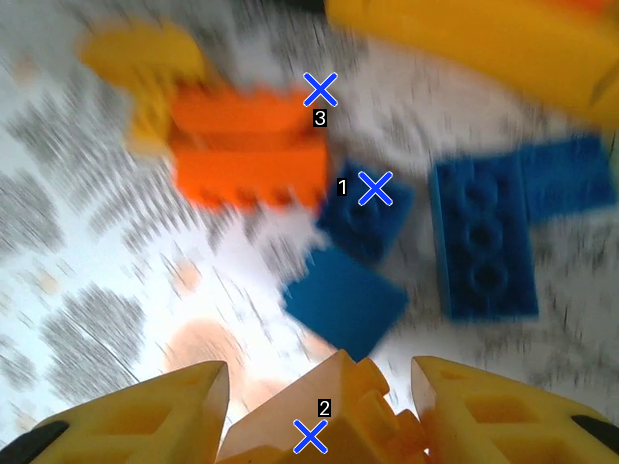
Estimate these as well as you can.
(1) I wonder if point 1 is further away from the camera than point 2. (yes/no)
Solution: yes
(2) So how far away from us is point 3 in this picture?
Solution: ~18.2 cm
